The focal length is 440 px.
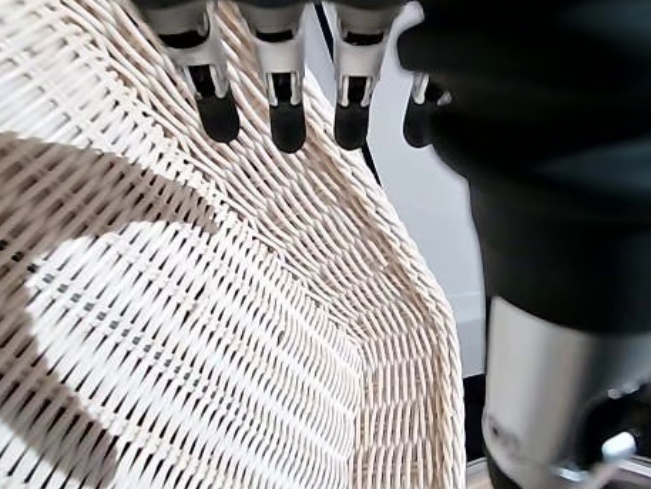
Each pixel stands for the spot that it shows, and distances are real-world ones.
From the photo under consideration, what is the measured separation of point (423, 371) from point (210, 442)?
0.152 metres

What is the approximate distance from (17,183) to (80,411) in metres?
0.089

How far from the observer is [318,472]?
0.861ft

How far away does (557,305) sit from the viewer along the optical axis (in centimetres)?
6.1

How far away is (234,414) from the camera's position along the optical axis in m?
0.225

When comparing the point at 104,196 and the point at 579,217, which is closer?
the point at 579,217

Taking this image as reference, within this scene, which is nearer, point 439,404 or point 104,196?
point 104,196

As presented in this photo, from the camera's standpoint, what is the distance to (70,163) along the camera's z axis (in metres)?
0.181

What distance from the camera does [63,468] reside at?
0.153 m

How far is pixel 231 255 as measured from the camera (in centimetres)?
24.7

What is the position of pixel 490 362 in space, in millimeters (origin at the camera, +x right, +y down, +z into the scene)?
(28, 20, 77)

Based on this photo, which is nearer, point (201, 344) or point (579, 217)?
point (579, 217)

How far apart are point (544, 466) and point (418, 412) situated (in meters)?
0.222

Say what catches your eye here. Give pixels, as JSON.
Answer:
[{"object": "weave", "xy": [116, 368]}]

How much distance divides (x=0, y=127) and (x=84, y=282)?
65 mm

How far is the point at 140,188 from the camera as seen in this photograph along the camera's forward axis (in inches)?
8.15

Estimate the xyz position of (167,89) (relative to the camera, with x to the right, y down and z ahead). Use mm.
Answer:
(-76, -75, 214)

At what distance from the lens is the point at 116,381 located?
0.179m
